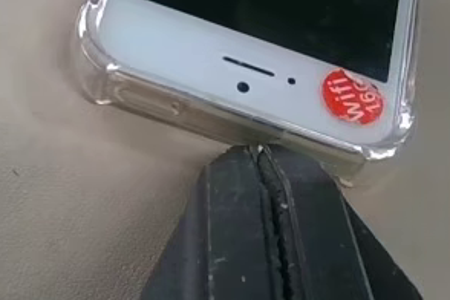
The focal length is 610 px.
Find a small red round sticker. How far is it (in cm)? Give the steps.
Pixel: (352, 97)
Edges: (321, 83), (380, 116)
Apparent size = sqrt((380 - 321)**2 + (116 - 83)**2) = 68 px
Actual size ~ 1.2 cm
Depth = focal length * actual size / apparent size = 610 * 1.2 / 68 = 10.8 cm
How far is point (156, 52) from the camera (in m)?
0.100
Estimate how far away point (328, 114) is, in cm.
10.4
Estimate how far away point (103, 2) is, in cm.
10.1
